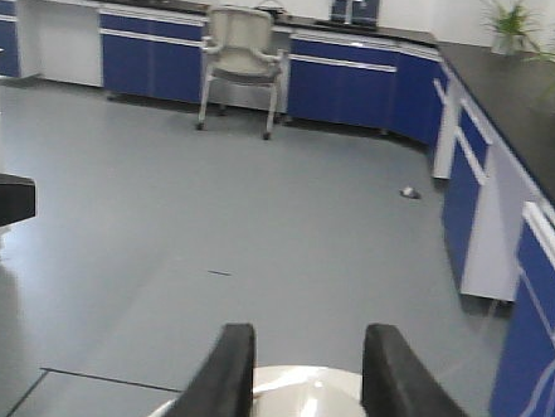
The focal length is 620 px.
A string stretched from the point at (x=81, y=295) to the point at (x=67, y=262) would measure 0.9 ft.
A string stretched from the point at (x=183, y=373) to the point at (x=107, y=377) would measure 0.7 ft.
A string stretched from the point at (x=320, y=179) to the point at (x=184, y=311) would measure 5.5 ft.
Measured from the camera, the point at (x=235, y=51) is 13.7 ft away.
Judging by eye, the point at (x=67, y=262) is 7.9 ft from the camera.
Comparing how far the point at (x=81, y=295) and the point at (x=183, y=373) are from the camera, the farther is the point at (x=81, y=295).
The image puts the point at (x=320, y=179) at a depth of 11.9 ft.
